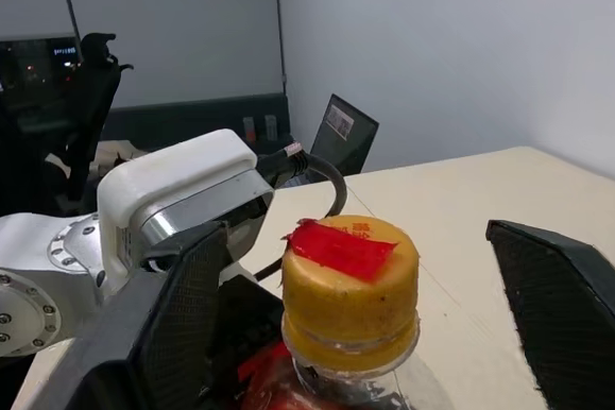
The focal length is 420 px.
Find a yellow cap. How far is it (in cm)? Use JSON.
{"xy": [345, 323], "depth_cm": 8.5}
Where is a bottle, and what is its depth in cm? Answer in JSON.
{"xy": [336, 280], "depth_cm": 8.5}
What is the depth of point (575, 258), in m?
0.073
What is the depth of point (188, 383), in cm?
7.6
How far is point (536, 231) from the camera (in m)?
0.087
